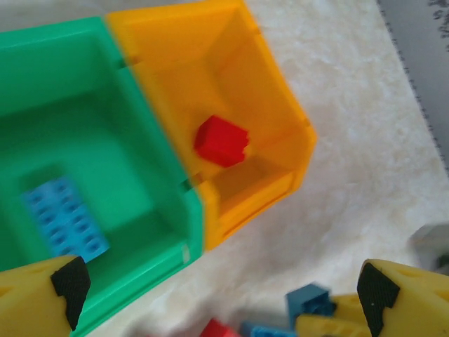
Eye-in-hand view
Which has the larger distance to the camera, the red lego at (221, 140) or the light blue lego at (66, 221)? the red lego
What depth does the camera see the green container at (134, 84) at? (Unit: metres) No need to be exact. 0.18 metres
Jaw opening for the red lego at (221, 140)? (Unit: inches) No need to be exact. 2 inches
